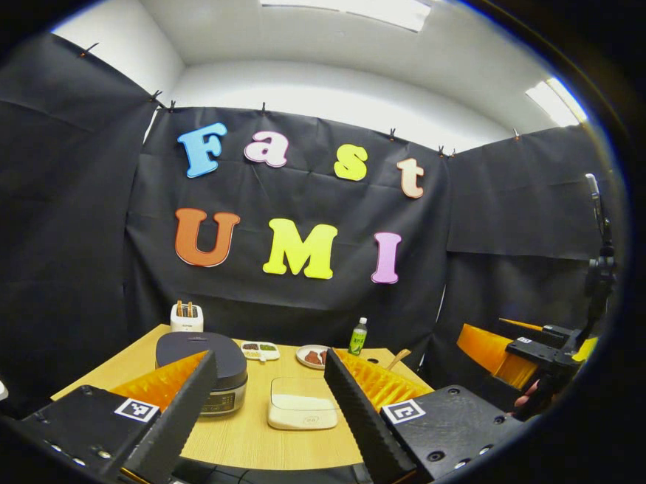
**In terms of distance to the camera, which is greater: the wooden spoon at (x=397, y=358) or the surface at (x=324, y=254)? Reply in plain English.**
Of the two, the wooden spoon at (x=397, y=358) and the surface at (x=324, y=254), the farther is the surface at (x=324, y=254).

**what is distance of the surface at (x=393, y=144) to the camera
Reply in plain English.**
From the lens, the surface at (x=393, y=144) is about 1219 mm away.

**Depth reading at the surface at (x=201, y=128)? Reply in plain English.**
The scene depth at the surface at (x=201, y=128) is 988 mm.

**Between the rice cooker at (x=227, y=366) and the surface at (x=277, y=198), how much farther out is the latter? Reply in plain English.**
Compared with the rice cooker at (x=227, y=366), the surface at (x=277, y=198) is farther from the lens by 701 mm.

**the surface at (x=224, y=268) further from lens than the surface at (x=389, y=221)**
no

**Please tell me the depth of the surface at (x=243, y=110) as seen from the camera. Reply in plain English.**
The range from the camera to the surface at (x=243, y=110) is 1061 mm.

